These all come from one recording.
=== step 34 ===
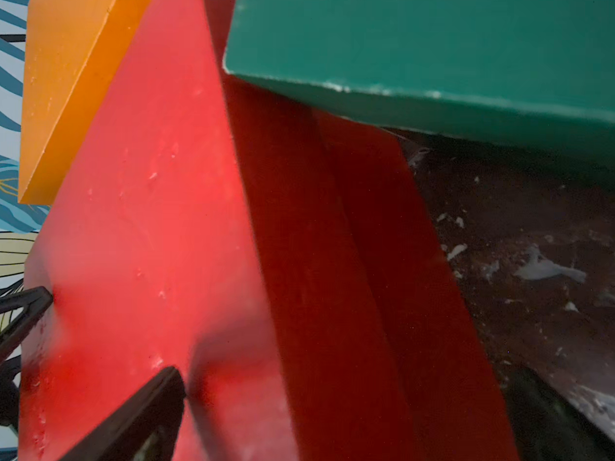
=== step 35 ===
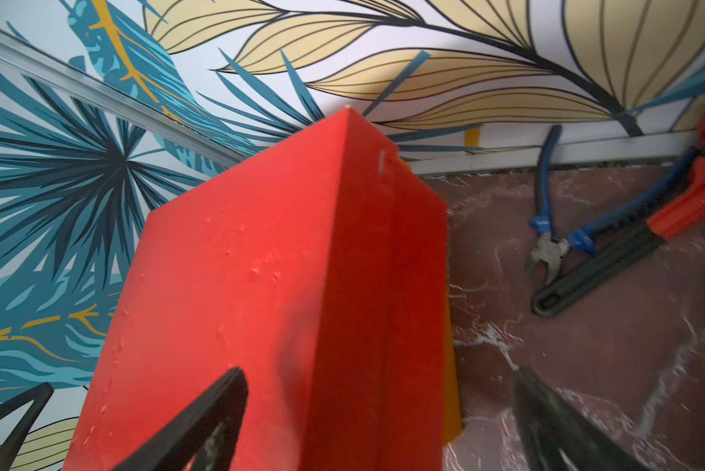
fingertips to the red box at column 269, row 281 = left 0.054 m / up 0.005 m / forward 0.046 m
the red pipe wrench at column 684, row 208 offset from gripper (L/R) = right 0.234 m
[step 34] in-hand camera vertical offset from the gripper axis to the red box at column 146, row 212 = up 0.026 m
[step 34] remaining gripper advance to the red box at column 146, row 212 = 0.048 m
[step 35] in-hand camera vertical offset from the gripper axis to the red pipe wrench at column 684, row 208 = up 0.009 m
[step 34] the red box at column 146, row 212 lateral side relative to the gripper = left
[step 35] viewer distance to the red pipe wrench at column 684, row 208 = 0.205 m
